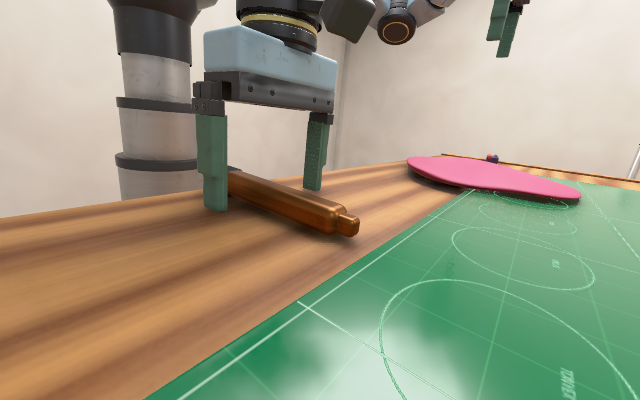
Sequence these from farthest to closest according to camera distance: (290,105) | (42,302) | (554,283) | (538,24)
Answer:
(538,24) > (290,105) > (554,283) > (42,302)

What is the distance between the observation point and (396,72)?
2.132m

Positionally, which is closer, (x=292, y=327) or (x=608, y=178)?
(x=292, y=327)

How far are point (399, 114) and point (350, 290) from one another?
2261 mm

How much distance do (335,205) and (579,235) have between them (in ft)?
0.658

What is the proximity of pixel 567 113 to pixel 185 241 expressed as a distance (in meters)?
2.119

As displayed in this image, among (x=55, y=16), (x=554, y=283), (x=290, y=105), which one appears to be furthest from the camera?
(x=55, y=16)

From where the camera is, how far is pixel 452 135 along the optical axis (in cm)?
196.0

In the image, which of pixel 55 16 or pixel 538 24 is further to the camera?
pixel 538 24

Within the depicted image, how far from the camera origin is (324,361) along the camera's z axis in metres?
0.083

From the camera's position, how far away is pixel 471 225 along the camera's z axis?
219mm

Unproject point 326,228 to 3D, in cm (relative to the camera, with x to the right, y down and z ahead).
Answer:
(0.4, 1.9, 18.5)

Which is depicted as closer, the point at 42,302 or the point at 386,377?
the point at 386,377

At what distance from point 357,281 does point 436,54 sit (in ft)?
7.388

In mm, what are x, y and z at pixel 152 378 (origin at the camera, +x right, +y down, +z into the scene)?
(-50, 53, 81)

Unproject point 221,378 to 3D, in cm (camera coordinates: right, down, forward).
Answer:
(-2.7, 4.9, 7.5)

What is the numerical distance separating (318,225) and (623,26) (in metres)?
2.149

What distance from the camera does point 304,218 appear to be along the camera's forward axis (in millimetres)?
195

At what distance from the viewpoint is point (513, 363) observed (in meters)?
0.089

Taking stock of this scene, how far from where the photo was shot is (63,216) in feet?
0.606

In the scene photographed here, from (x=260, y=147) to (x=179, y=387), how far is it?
6.338 ft

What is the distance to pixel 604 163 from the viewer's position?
59.48 inches

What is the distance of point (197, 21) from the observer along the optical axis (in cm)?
140.5
